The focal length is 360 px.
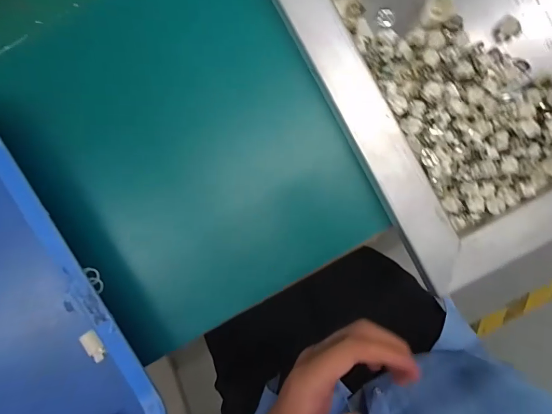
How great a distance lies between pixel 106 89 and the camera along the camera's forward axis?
33.2cm

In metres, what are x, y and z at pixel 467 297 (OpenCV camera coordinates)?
(0.542, 0.255, 1.023)

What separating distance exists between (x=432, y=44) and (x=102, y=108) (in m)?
0.29

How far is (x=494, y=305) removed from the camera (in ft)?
3.44

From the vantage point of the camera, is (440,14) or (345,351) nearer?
(345,351)

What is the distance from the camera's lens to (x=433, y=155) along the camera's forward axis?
0.30m

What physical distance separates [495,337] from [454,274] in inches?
38.13

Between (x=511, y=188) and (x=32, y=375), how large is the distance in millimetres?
760

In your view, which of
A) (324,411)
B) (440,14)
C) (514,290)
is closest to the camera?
(324,411)

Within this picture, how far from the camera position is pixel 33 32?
321 millimetres

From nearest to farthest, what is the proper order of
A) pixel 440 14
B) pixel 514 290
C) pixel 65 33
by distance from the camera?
pixel 440 14 → pixel 65 33 → pixel 514 290

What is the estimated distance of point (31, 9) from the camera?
32.0 cm

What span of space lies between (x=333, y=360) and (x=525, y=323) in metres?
1.09

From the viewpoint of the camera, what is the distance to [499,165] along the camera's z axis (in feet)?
0.99

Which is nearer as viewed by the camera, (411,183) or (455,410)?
(411,183)

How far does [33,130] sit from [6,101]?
0.100 ft

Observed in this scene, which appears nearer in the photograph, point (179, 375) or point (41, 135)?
point (41, 135)

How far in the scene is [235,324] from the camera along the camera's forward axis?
421 millimetres

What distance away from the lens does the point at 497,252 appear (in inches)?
11.57

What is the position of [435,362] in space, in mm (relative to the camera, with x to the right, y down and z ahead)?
(165, 160, 372)

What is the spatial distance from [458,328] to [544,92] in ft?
1.09

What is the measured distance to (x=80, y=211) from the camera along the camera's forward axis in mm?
326

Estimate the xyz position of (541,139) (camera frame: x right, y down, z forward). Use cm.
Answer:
(22.0, -5.6, 29.9)
